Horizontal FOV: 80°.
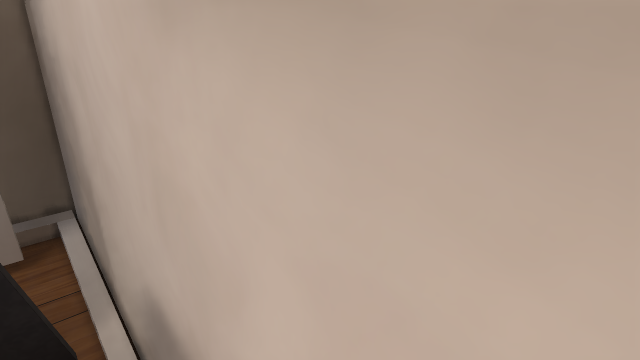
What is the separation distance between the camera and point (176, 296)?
75.0 centimetres

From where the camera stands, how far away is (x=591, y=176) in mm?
152

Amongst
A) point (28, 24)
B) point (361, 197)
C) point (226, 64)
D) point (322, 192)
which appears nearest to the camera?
point (361, 197)

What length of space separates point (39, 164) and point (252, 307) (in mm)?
1916

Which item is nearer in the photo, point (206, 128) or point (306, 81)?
point (306, 81)

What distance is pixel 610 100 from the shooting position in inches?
5.58

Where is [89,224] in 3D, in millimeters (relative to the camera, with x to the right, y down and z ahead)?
(-1018, 197, 1701)

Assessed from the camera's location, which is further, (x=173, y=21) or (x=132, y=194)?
(x=132, y=194)

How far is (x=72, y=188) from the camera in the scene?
6.290 ft

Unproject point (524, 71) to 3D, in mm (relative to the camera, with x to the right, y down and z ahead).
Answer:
(86, -46, 162)

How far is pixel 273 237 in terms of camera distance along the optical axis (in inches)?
14.76

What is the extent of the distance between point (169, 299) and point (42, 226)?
1.508 m

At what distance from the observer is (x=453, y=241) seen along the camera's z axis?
0.693 feet

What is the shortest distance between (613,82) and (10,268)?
225.5cm

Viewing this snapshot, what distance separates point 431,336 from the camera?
0.242 m

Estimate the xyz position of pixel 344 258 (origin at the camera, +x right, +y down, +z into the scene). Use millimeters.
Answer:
(19, 60, 293)

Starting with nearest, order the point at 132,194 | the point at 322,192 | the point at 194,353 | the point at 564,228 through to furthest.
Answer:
1. the point at 564,228
2. the point at 322,192
3. the point at 194,353
4. the point at 132,194

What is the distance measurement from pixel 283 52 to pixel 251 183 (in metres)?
0.142

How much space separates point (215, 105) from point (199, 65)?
0.158 ft

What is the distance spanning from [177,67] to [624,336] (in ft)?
1.531

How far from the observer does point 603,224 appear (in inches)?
6.03

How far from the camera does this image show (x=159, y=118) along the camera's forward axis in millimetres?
562

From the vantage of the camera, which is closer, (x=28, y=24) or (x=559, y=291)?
(x=559, y=291)
